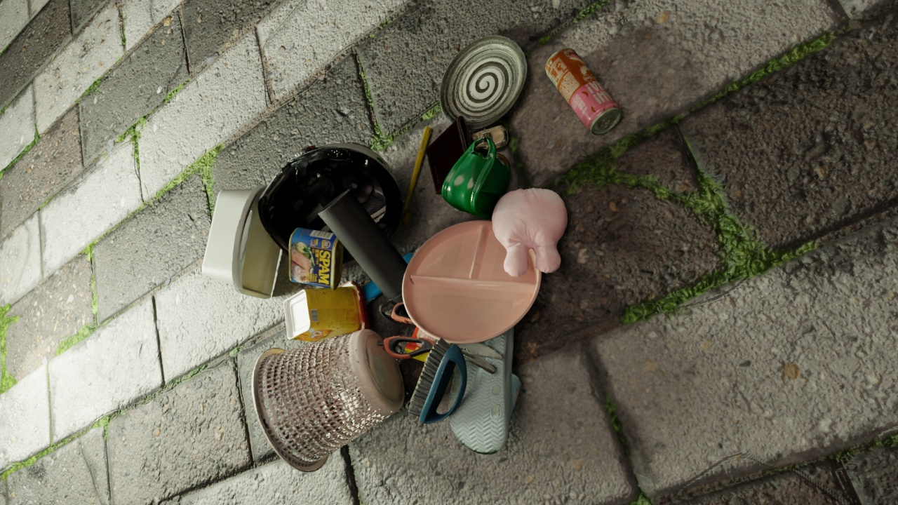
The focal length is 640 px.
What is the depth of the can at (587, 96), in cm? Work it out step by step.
Edges: (553, 54), (612, 129)
Actual span parallel to the image plane ≈ 15.2 cm
Span in pixels = √((612 − 553)² + (129 − 54)²) = 95 px
Depth = focal length × actual span / span in pixels = 640 × 15.2 / 95 = 102.4 cm
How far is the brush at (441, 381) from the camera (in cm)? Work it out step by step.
Edges: (456, 344), (428, 423)
Actual span parallel to the image plane ≈ 12.7 cm
Span in pixels = √((456 − 428)² + (423 − 344)²) = 84 px
Depth = focal length × actual span / span in pixels = 640 × 12.7 / 84 = 96.8 cm
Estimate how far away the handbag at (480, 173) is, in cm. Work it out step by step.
Edges: (491, 138), (451, 205)
Actual span parallel to the image plane ≈ 12.9 cm
Span in pixels = √((491 − 451)² + (205 − 138)²) = 78 px
Depth = focal length × actual span / span in pixels = 640 × 12.9 / 78 = 105.8 cm
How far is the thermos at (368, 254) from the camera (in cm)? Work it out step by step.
Edges: (327, 204), (401, 301)
Actual span parallel to the image plane ≈ 20.8 cm
Span in pixels = √((401 − 327)² + (301 − 204)²) = 122 px
Depth = focal length × actual span / span in pixels = 640 × 20.8 / 122 = 109.1 cm
